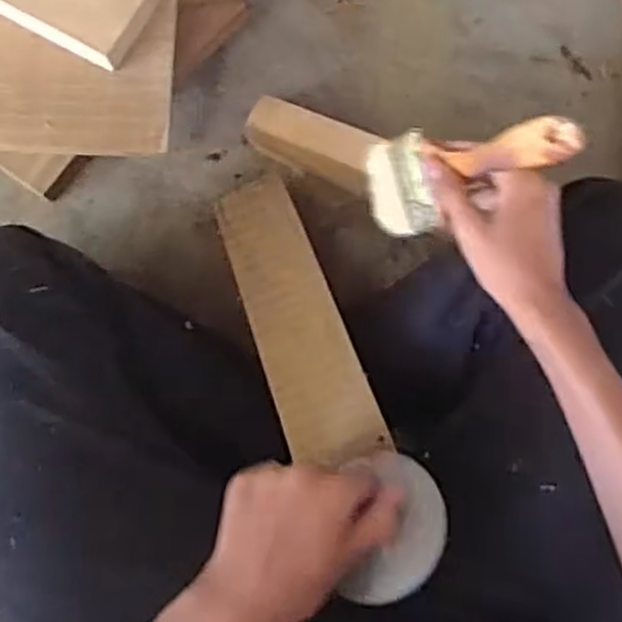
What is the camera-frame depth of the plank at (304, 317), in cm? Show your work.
Edges: (235, 189), (347, 462)
True size parallel to the image plane ~ 24.5 cm
Apparent size = sqrt((347 - 235)**2 + (462 - 189)**2) = 295 px
Focal length ~ 790 px
Depth = focal length * true size / apparent size = 790 * 24.5 / 295 = 65.6 cm
